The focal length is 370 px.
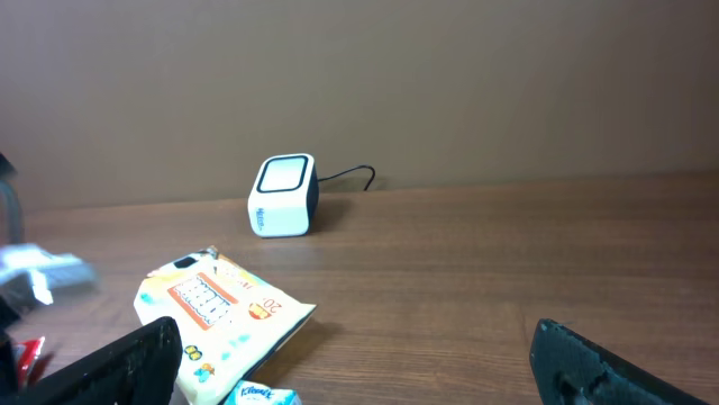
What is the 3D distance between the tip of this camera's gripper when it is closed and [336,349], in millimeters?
256

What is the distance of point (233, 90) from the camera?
0.623 meters

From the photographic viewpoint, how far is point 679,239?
0.400m

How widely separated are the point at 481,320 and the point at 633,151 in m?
0.426

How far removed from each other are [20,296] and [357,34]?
49.7 cm

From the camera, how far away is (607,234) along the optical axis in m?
0.428

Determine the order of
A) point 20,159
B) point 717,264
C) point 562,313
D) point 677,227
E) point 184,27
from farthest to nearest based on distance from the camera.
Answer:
point 20,159 > point 184,27 > point 677,227 > point 717,264 > point 562,313

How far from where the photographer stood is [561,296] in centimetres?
34.8

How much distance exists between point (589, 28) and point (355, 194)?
1.369 feet

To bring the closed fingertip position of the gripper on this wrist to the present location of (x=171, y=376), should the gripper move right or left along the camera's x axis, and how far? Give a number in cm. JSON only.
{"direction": "left", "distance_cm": 4.6}

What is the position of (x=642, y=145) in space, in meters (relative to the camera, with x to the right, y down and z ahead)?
(0.438, -0.085, 0.552)

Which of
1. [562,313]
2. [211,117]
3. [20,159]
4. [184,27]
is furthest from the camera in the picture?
[20,159]

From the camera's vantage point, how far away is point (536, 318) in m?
0.328

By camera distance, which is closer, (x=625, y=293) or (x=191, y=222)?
(x=625, y=293)

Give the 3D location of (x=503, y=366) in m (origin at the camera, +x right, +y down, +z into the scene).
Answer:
(0.118, 0.132, 0.289)

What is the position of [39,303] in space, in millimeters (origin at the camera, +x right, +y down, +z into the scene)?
(-207, 67, 236)

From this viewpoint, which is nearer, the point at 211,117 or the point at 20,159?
the point at 211,117

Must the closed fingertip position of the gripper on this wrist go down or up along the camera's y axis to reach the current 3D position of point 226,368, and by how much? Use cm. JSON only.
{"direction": "down", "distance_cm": 10.3}

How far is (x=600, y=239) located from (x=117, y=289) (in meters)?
0.601

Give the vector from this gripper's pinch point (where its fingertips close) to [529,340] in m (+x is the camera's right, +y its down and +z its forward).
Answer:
(0.148, 0.083, 0.213)

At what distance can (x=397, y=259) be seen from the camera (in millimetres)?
443

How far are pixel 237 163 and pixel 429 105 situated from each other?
14.37 inches

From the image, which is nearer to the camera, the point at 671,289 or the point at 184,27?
the point at 671,289

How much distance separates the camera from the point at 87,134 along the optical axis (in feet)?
2.332

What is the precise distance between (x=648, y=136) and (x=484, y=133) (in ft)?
0.785

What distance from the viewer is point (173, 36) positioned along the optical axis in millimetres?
598

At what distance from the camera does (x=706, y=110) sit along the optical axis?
0.517 m
